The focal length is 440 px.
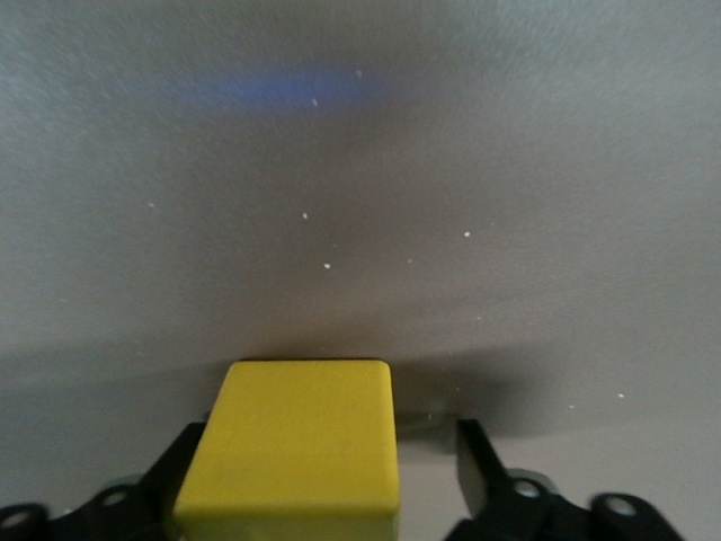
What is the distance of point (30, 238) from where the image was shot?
0.400ft

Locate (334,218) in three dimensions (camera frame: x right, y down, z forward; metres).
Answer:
(-0.008, -0.015, 0.119)

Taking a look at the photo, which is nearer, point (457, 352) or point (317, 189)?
point (317, 189)

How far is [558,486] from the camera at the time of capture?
0.169 metres

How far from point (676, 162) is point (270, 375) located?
0.127m

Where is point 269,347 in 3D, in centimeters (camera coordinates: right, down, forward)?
(-3.0, 2.4, 14.0)

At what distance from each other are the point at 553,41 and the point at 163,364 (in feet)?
0.472

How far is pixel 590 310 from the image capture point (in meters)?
0.131

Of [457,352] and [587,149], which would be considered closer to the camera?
[587,149]

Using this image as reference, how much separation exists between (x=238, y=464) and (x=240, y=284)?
4.9 centimetres

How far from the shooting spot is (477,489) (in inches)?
4.86

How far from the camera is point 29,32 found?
0.098m

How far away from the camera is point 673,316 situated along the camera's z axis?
0.430 ft

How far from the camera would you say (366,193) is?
0.115m

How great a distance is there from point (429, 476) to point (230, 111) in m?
0.145

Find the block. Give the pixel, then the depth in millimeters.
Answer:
[299,440], 115 millimeters

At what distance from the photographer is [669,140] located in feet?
0.351
